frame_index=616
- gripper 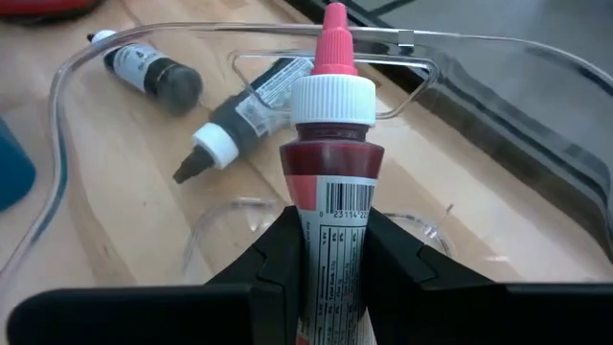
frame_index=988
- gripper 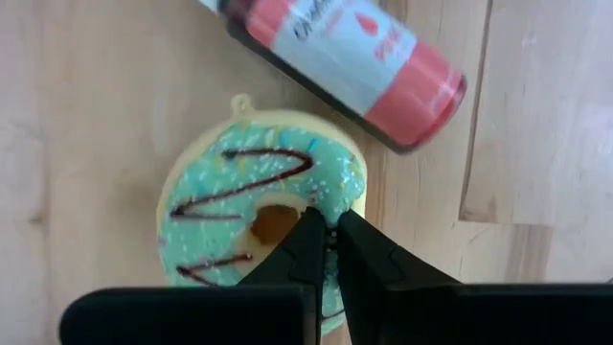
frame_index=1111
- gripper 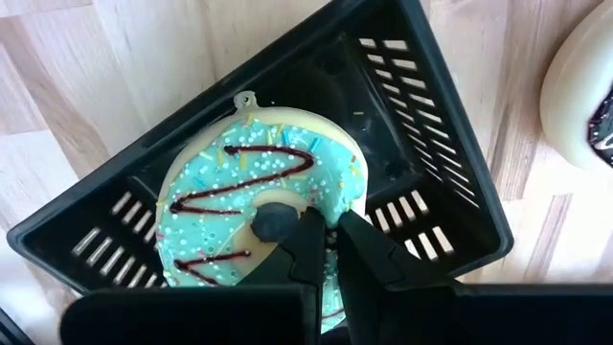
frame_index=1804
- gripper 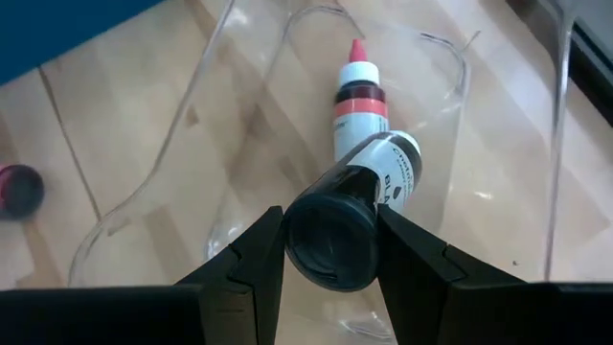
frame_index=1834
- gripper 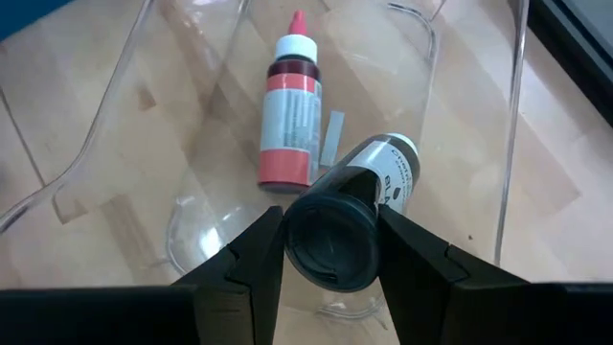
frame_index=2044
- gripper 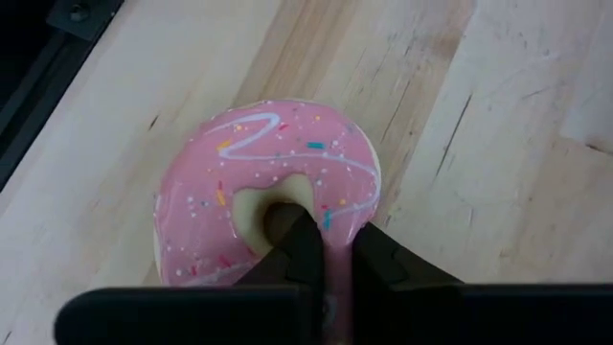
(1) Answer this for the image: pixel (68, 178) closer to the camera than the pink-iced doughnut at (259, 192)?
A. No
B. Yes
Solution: A
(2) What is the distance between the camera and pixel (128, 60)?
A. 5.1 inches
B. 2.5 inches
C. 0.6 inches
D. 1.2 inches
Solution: A
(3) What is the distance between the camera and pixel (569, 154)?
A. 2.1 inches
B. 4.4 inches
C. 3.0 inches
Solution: B
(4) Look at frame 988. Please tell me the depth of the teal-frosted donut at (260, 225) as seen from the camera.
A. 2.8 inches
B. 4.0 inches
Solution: B
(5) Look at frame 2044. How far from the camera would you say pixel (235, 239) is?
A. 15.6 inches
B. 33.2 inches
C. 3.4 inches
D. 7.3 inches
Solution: C
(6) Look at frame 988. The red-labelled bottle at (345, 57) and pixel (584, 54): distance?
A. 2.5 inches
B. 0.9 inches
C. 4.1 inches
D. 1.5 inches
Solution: C
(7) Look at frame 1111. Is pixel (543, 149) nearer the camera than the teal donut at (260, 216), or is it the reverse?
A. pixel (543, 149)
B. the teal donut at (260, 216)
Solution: B
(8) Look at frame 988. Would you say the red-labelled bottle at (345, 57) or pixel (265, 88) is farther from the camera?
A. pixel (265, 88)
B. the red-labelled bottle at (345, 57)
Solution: A
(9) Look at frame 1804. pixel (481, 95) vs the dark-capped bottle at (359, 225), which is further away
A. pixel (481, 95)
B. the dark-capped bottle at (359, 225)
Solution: A
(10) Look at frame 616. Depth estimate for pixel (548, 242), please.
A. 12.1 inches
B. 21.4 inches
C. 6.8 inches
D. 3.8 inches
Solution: C
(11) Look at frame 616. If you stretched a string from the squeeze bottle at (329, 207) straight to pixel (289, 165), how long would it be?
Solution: 0.7 inches
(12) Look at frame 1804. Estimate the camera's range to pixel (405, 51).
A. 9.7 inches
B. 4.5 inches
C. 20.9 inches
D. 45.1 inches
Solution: A
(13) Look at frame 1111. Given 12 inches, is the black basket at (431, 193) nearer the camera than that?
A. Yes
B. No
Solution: A
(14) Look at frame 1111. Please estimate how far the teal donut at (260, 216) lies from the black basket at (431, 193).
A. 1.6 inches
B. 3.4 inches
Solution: B
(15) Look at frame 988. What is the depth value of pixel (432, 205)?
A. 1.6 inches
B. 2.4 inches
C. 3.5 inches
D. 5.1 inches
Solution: D
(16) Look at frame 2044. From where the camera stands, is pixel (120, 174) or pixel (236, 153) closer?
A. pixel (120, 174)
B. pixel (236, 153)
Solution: B
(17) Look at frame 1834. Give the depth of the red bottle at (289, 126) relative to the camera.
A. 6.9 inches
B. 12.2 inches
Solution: A
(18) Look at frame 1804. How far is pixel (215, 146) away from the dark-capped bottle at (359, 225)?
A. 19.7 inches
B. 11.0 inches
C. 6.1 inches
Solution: C
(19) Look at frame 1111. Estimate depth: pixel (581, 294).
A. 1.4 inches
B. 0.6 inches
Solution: A
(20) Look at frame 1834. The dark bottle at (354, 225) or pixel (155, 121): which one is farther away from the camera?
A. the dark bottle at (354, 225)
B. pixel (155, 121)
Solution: B
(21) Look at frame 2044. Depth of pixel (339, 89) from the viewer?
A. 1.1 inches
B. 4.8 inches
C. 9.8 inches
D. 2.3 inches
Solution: B
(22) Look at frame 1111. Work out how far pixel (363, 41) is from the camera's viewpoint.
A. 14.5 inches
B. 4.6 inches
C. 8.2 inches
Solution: B
